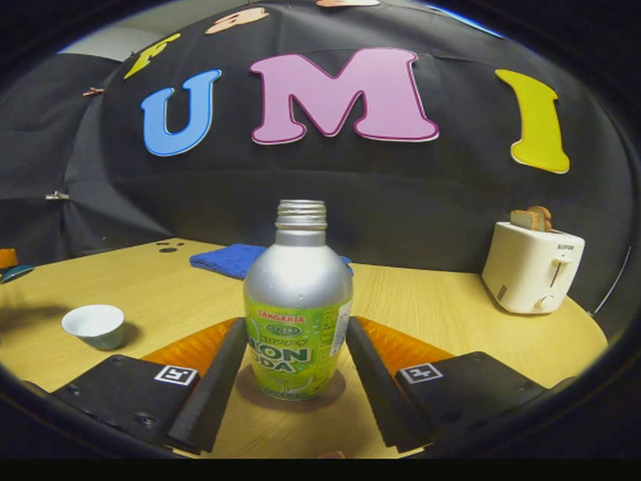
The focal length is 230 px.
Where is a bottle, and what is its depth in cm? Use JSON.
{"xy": [298, 311], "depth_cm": 10.9}
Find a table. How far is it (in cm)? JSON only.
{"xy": [437, 311], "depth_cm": 27.5}
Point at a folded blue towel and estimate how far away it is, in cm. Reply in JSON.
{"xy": [230, 258], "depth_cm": 45.6}
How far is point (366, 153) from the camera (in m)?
0.383
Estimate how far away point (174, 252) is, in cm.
56.3
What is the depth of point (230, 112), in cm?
43.2
